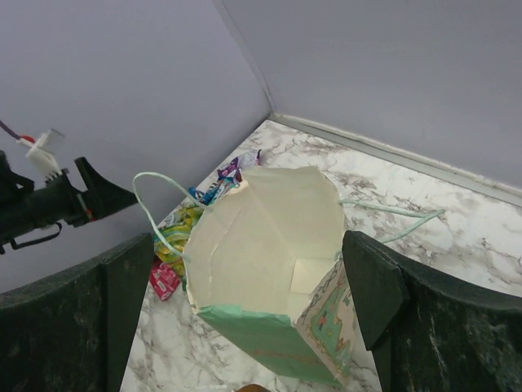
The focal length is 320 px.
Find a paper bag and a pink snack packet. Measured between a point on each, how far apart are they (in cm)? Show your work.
Paper bag: pixel (267, 283), depth ≈ 53.0 cm
Pink snack packet: pixel (164, 279), depth ≈ 71.2 cm
Offset in the image plane ≈ 23.0 cm
Depth offset = 71.2 - 53.0 = 18.2 cm
Distance = sqrt(offset in the image plane^2 + depth offset^2) = sqrt(23.0^2 + 18.2^2) = 29.3 cm
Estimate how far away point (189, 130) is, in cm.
85.6
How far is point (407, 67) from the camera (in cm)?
52.1
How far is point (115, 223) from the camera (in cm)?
83.6
